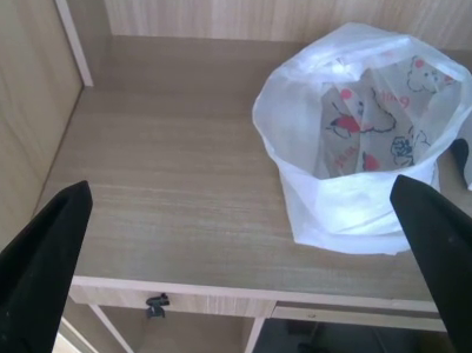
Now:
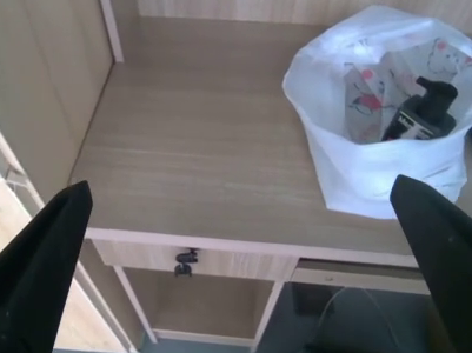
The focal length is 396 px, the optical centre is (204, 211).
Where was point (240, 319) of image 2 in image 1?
[227, 344]
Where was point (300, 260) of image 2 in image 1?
[278, 303]
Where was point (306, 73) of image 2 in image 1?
[279, 96]
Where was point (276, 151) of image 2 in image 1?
[251, 183]
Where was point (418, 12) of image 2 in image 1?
[399, 28]
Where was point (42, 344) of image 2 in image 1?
on the gripper
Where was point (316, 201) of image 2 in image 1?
[293, 239]
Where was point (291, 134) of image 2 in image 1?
[268, 164]
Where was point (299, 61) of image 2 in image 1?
[272, 84]
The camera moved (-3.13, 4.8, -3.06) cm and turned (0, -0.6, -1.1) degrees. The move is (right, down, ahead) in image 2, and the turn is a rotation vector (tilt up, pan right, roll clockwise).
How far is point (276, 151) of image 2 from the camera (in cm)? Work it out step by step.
Match in image 1: (251, 183)
Lens distortion: small
Corrected for the turn = (251, 183) rotated by (0, 0.6, 1.1) degrees = (256, 184)
Disparity in y = 184 − 151 = 33 px
Pixels from centre = 184 − 211 = -27 px
Depth = (focal length × move down − pixels from centre × move ahead) / disparity = (396 × 4.8 − (-27) × (-3.06)) / 33 = (1900.8 − 82.62) / 33 = 1818.18 / 33 = 55.1 cm
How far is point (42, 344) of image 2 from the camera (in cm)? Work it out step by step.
Match in image 1: it moves with the camera, so can't triangulate
Depth by eye ≈ 9.8 cm
